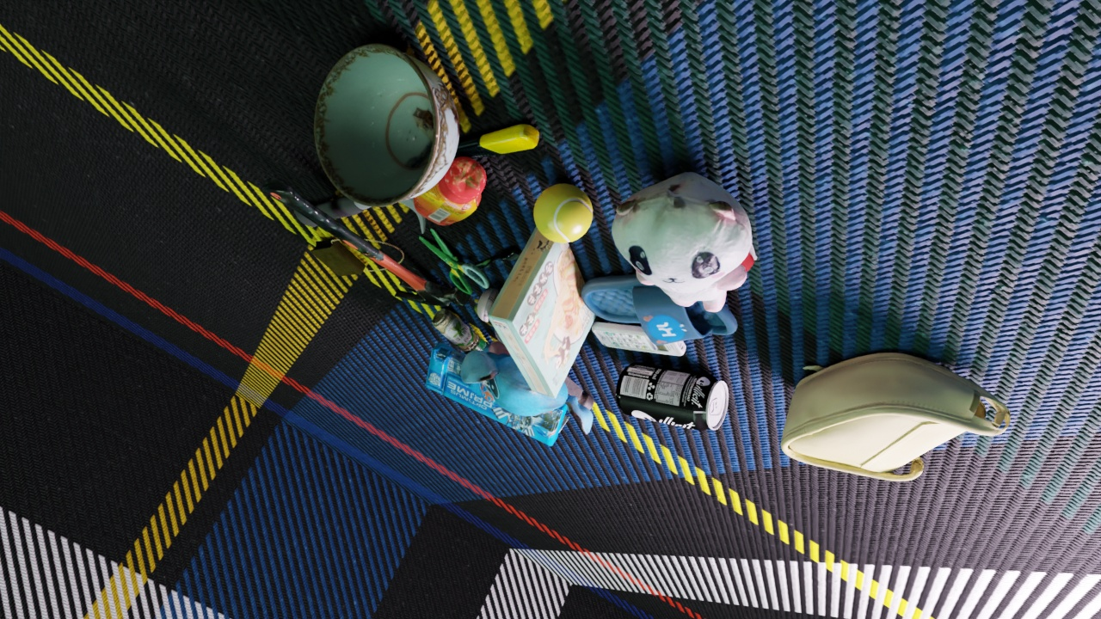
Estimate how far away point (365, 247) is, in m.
1.14
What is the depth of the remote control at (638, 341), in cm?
108.8
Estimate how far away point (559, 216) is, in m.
0.84
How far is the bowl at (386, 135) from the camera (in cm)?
82.1
